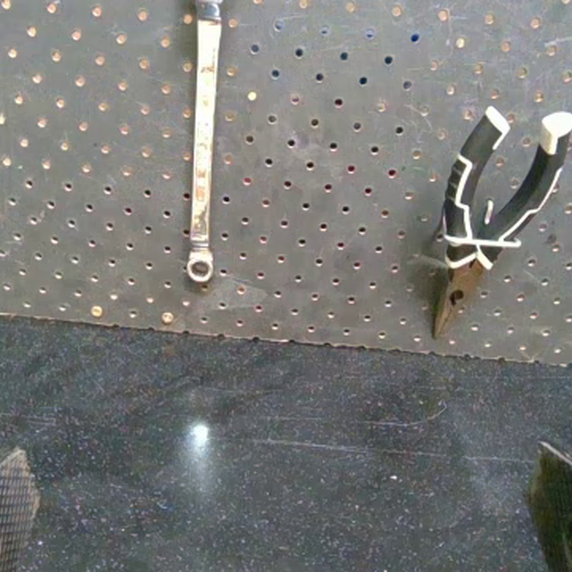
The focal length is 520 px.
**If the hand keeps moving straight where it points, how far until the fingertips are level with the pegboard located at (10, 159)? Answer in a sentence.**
Measured along the approach axis, the fingertips are short of the pegboard located at (10, 159) by 0.254 meters.

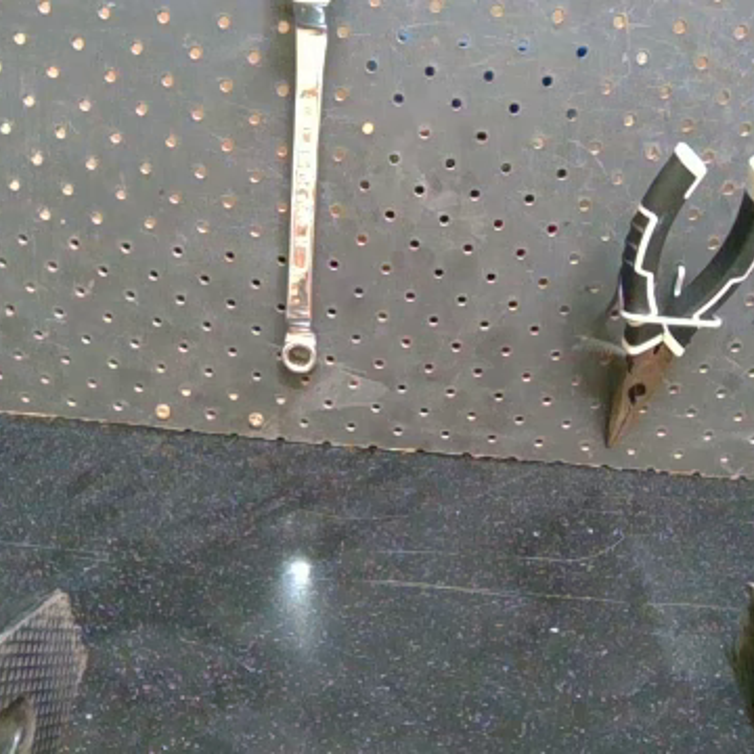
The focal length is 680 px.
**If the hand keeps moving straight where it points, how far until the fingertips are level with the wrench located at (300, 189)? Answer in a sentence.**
Measured along the approach axis, the fingertips are short of the wrench located at (300, 189) by 0.249 meters.

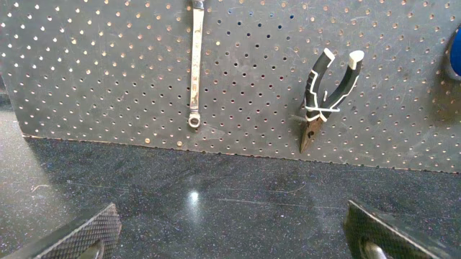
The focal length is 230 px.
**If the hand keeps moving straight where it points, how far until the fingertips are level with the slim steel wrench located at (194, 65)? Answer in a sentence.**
Measured along the approach axis, the fingertips are short of the slim steel wrench located at (194, 65) by 0.249 meters.

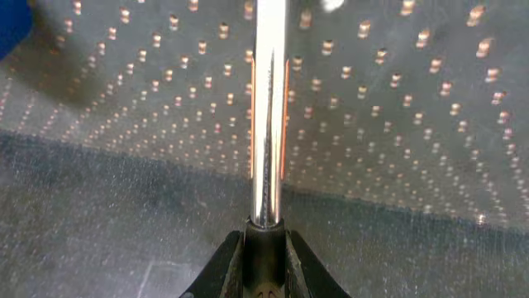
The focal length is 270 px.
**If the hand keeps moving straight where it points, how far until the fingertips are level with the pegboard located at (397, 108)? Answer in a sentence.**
Measured along the approach axis, the fingertips are short of the pegboard located at (397, 108) by 0.080 meters.

